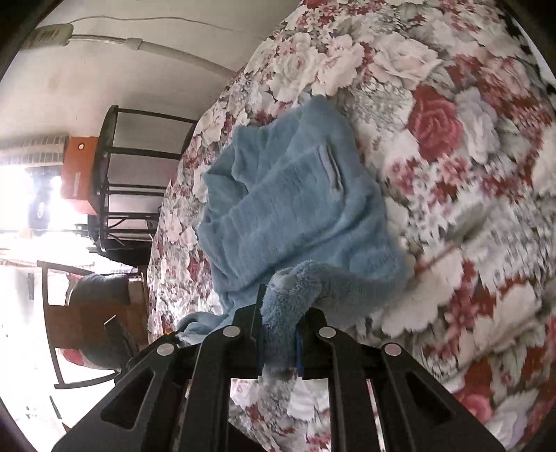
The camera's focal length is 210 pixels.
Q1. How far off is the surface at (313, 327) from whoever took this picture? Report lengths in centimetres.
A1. About 8.4 centimetres.

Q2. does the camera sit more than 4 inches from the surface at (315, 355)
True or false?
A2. False.

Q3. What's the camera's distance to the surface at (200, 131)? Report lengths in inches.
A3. About 18.2 inches.

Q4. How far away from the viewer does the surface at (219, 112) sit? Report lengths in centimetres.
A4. About 40.7 centimetres.

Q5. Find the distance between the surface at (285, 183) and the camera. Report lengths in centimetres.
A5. About 27.4 centimetres.

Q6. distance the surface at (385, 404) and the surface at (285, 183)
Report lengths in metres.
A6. About 0.259 metres.

